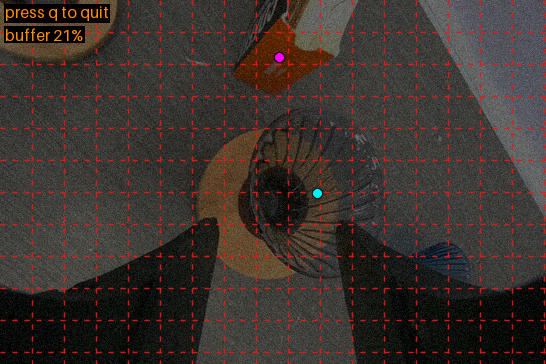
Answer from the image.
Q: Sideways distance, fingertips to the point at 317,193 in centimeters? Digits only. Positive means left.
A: -3.2
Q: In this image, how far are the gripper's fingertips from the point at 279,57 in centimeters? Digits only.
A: 18.6
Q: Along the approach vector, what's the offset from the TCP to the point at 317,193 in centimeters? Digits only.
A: 8.5
